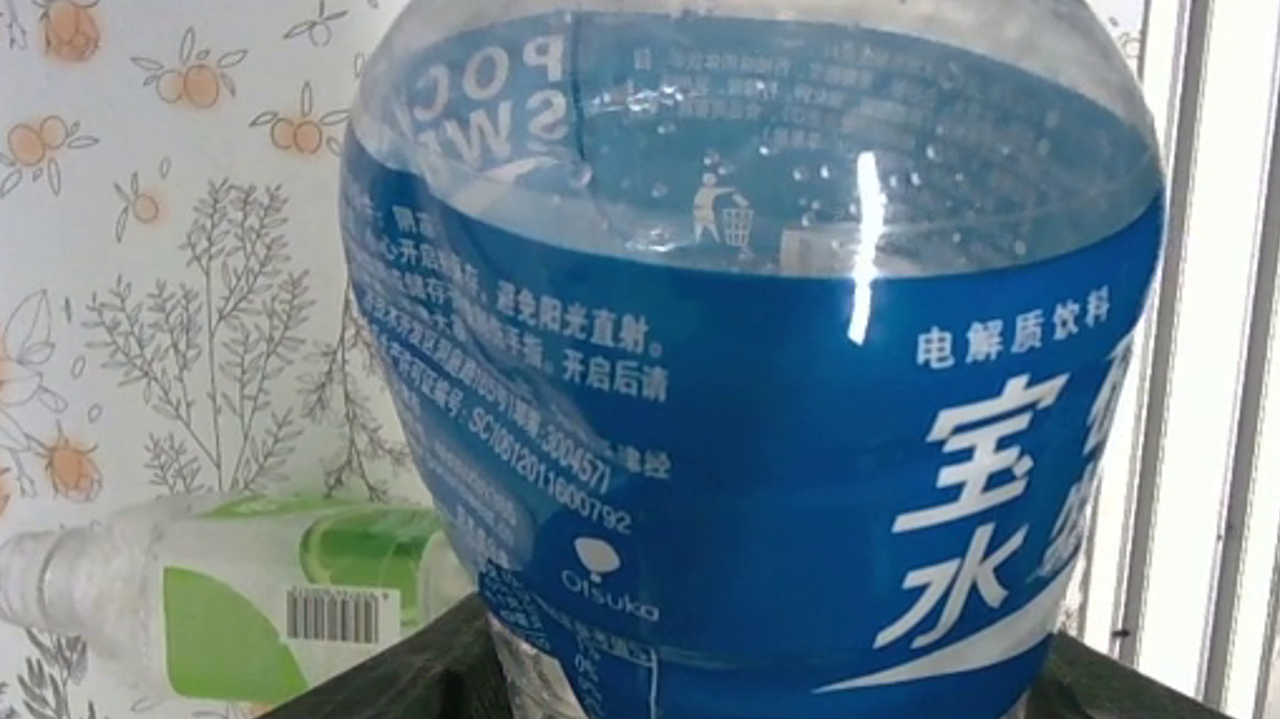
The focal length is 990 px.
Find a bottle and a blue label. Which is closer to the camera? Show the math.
Bottle: pixel (232, 599), depth ~ 26.8 cm
Blue label: pixel (768, 473), depth ~ 6.1 cm
Comparison: 6.1 < 26.8
Closer: blue label
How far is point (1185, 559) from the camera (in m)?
0.32
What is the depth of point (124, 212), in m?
0.31
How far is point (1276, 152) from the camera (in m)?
0.30
